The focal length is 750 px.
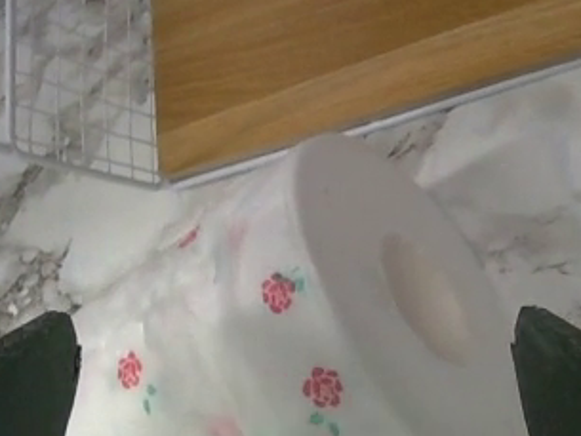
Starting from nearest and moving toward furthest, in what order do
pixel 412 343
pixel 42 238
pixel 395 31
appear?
pixel 412 343 → pixel 395 31 → pixel 42 238

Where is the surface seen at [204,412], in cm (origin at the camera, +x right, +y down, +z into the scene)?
(-1.9, 4.4, 17.1)

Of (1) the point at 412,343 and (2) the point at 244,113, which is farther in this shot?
(2) the point at 244,113

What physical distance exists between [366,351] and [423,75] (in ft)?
0.43

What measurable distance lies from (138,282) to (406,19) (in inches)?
5.34

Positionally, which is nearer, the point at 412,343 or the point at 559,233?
the point at 412,343

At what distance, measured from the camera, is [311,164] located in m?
0.18

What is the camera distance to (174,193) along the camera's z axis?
342mm

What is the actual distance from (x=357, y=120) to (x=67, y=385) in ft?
0.54

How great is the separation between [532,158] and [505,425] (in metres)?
0.10

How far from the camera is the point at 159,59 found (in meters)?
0.34

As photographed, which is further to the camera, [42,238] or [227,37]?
[42,238]

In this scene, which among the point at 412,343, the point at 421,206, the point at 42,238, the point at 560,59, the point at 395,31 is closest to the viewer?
the point at 412,343

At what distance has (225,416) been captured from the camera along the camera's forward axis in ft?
0.55

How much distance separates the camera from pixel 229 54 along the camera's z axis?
0.31 meters

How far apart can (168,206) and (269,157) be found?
63 millimetres

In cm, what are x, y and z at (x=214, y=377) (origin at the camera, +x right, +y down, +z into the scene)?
(-1.7, 3.6, 16.8)

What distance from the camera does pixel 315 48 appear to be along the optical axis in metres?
0.29

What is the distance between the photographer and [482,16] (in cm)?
24.6

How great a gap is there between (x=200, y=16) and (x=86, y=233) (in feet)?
0.41

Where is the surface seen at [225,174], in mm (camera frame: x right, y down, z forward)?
(-27, -19, 320)

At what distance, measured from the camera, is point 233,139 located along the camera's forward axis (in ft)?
1.01

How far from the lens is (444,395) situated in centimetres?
16.6
